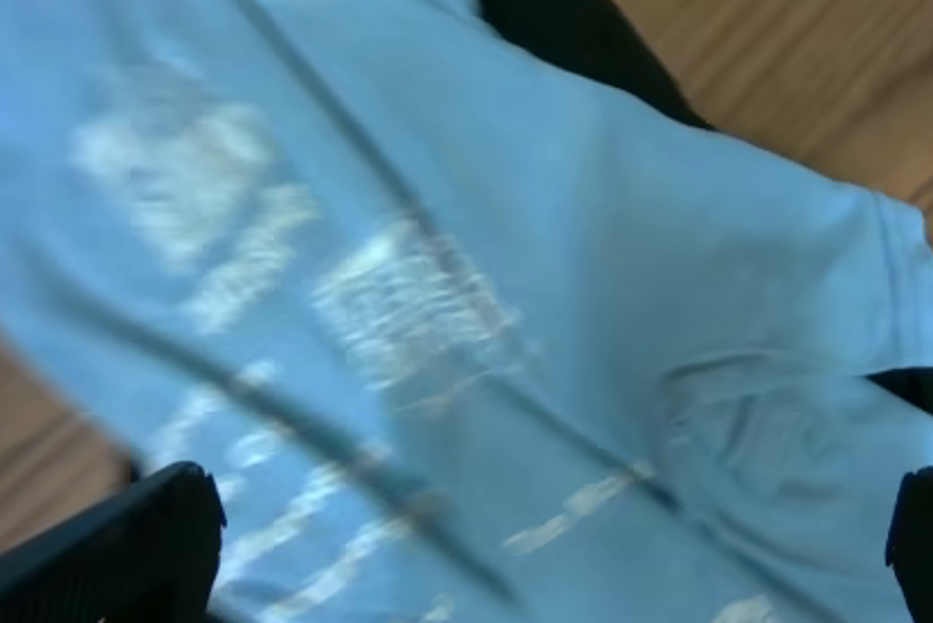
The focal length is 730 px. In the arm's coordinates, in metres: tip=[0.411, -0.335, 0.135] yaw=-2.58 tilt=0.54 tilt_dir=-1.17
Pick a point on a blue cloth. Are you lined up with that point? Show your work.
Blue cloth: pixel (495, 315)
Going straight down, the gripper lands at: (515, 395)
Gap right in the image ~ -0.006 m
Gap up in the image ~ 0.025 m
Image right, in the arm's axes = (cos(yaw), sin(yaw)) = (cos(-2.58), sin(-2.58)) = (-0.846, -0.533)
Image up, in the arm's axes = (-sin(yaw), cos(yaw)) = (0.533, -0.846)
Move = gap right * image right + gap up * image up = -0.006 * (-0.846, -0.533) + 0.025 * (0.533, -0.846) = (0.018, -0.018) m
New position = tip + move = (0.411, -0.335) + (0.018, -0.018) = (0.429, -0.353) m
Distance to move = sqrt(0.018**2 + (-0.018)**2) = 0.025 m
Lined up (within 0.02 m)? 0.025 >= 0.02, so no
